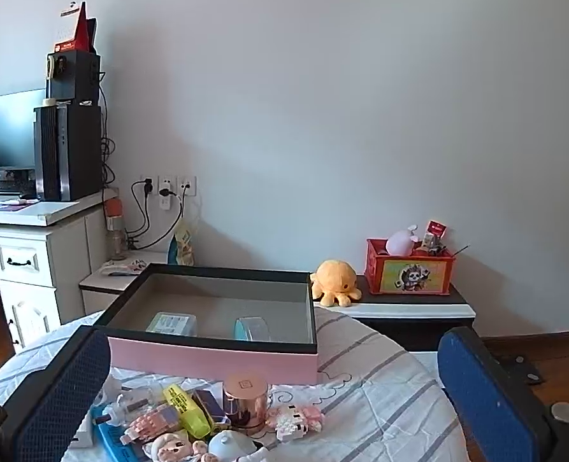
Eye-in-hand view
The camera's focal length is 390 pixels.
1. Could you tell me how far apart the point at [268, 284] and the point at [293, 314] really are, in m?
0.070 m
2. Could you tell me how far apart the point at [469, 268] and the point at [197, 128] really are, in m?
1.326 m
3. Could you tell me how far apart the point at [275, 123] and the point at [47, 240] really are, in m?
0.957 m
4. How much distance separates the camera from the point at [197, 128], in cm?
153.3 cm
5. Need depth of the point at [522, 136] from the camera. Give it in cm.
148.0 cm
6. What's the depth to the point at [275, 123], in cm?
152.0 cm
